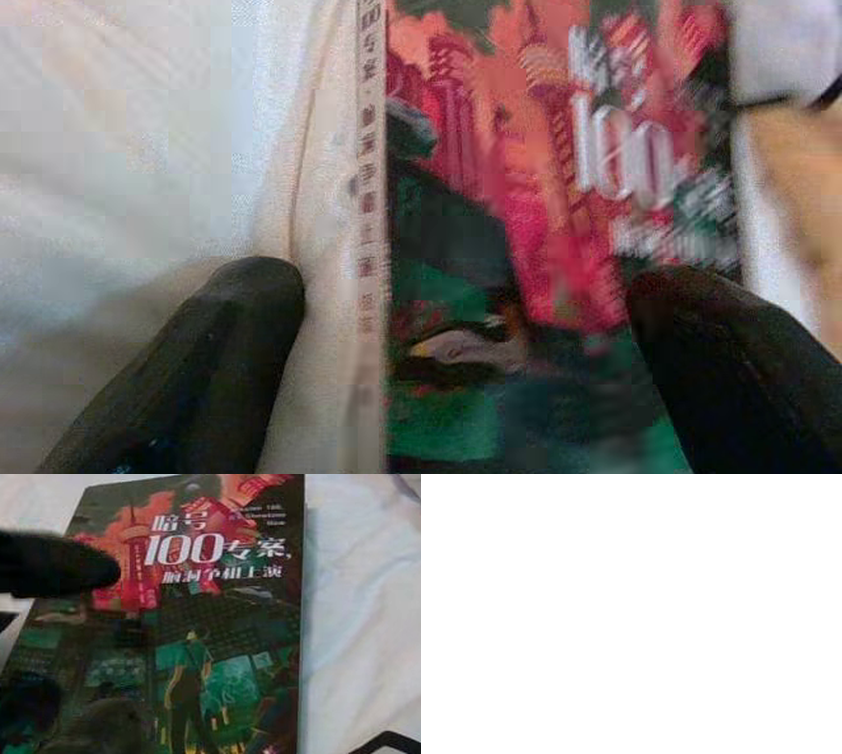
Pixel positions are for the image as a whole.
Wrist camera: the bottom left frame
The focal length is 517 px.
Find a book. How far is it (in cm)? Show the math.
Location: (163, 617)
Opposite edges: (28, 617), (302, 622)
Apparent size = √((302 - 28)² + (622 - 617)²) = 274 px
True size ≈ 13.8 cm
Distance from the camera = focal length · true size / apparent size = 517 · 13.8 / 274 = 26.0 cm
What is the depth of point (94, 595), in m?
0.261
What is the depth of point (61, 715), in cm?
22.0
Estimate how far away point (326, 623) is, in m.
0.250
